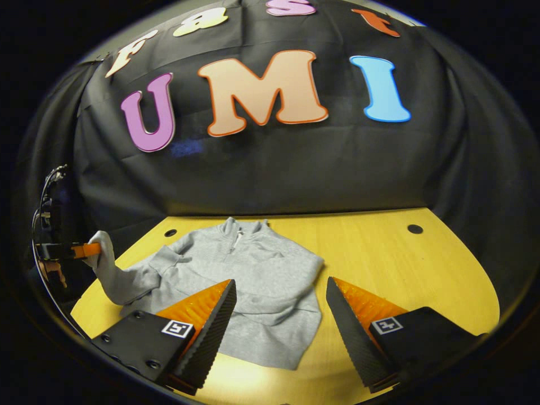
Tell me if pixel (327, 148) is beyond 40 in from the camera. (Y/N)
N
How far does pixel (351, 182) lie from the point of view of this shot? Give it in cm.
About 54.3 cm
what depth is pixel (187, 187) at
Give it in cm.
About 64.6 cm
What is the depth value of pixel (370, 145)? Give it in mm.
About 482 mm
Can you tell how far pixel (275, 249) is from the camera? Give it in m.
About 0.442 m
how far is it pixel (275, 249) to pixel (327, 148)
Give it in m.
About 0.373 m
